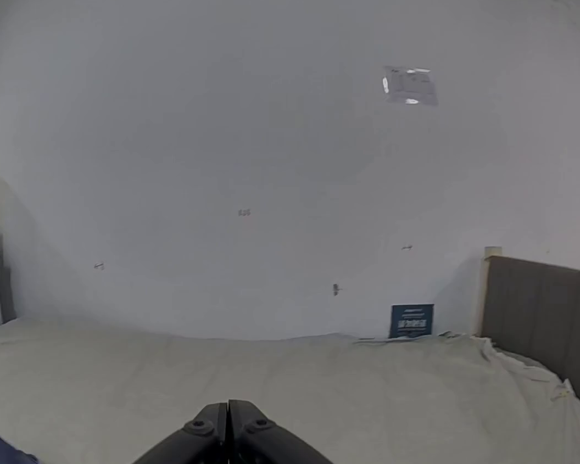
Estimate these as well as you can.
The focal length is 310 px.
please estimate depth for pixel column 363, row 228 115.6 cm from the camera.
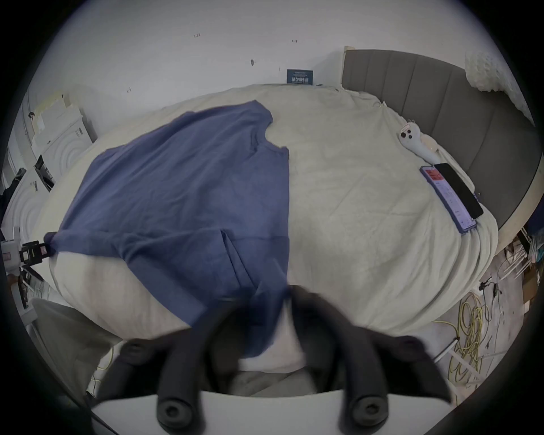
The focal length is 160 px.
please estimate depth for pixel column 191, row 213 19.2 cm from the camera.
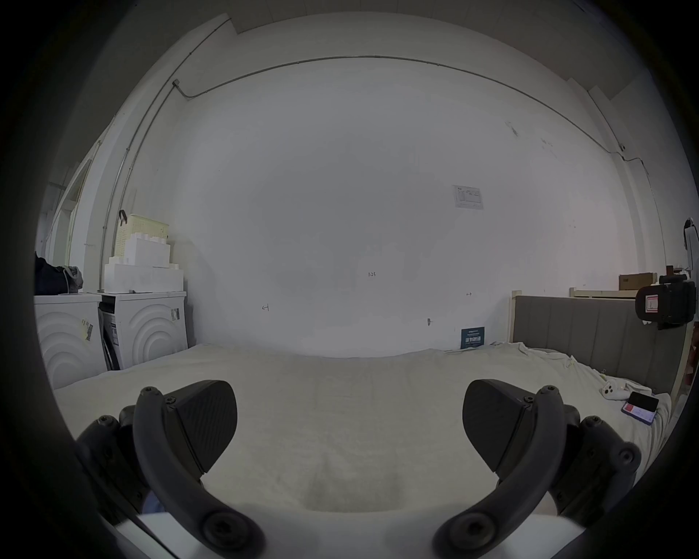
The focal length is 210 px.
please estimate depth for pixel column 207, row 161 126.0 cm from the camera.
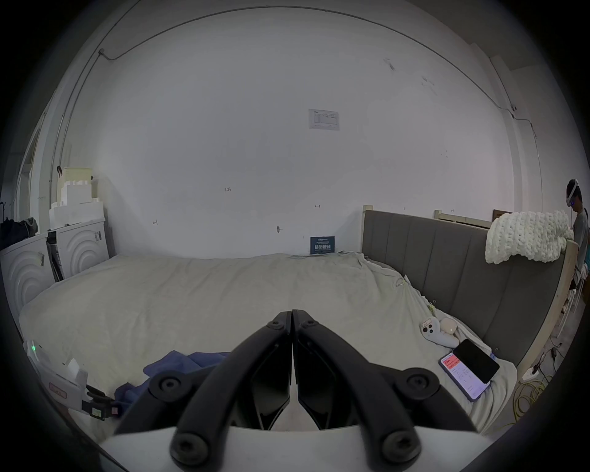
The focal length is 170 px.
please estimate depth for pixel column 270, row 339 7.2 cm from the camera.
